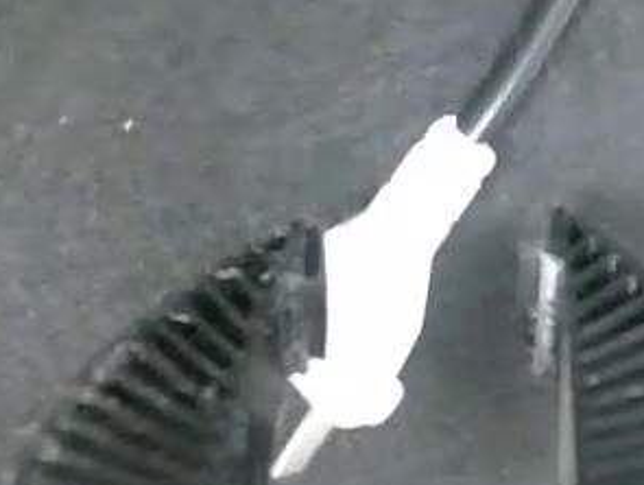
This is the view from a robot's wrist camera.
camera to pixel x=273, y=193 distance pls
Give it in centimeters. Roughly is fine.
Along the camera's viewing axis, pixel x=273, y=193 is 14 centimeters out.

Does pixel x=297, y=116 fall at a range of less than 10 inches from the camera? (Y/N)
Y

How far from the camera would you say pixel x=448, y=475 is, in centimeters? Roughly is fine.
Along the camera's viewing axis, pixel x=448, y=475 is 16 centimeters out.

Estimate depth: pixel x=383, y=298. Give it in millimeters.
The depth of pixel x=383, y=298 is 134 millimeters.

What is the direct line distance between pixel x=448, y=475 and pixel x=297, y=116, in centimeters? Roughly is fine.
The segment joining pixel x=448, y=475 and pixel x=297, y=116 has a length of 7 centimeters.

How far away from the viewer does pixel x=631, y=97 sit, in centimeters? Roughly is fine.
In this image, the depth of pixel x=631, y=97 is roughly 12 centimeters.

